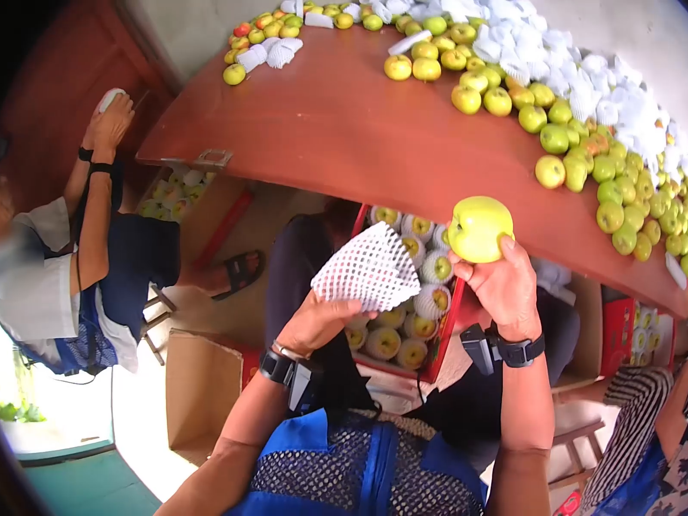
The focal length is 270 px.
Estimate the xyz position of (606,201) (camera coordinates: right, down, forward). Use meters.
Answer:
(0.505, -0.119, 0.314)

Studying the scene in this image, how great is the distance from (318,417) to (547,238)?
461mm

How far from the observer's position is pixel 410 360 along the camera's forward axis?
1.850 feet

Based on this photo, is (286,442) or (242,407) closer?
(286,442)

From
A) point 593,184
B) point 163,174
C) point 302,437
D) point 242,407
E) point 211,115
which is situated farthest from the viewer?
point 163,174

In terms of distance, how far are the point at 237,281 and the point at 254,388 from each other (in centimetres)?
58.3

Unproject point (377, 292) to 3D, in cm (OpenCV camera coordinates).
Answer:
(3.6, 3.8, 28.8)

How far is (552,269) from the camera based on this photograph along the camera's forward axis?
0.60m

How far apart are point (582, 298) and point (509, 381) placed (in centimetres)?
50.8

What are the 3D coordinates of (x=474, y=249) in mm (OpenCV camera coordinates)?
(120, -9, 224)

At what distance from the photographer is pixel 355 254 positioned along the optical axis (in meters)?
0.30

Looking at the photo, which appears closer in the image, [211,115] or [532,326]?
[532,326]

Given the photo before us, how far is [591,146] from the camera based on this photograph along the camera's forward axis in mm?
352

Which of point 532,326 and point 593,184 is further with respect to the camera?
point 593,184

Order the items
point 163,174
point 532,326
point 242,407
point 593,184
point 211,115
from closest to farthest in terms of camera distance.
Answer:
1. point 532,326
2. point 242,407
3. point 593,184
4. point 211,115
5. point 163,174

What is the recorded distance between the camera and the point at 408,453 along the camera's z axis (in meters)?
0.22

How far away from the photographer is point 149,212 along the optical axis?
2.279 ft

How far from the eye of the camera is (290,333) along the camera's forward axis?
30.8 centimetres

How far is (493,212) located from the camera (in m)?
0.22

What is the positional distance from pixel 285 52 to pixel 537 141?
677mm

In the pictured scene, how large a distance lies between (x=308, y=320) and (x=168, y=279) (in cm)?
49.1

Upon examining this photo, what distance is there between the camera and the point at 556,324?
291 mm

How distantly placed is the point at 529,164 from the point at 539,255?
189 millimetres
